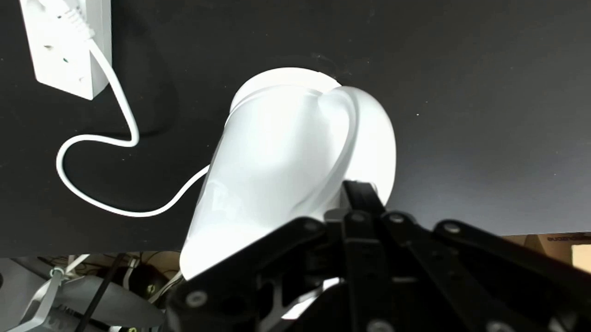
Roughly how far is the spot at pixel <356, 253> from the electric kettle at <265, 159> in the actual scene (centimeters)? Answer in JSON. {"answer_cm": 14.0}
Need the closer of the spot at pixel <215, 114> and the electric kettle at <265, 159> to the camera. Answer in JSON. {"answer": "electric kettle at <265, 159>"}
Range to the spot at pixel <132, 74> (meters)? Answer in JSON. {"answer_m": 0.334}
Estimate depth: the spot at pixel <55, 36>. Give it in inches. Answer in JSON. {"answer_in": 11.0}
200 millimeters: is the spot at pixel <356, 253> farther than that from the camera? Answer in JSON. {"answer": false}
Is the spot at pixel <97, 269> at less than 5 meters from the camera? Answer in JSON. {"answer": true}
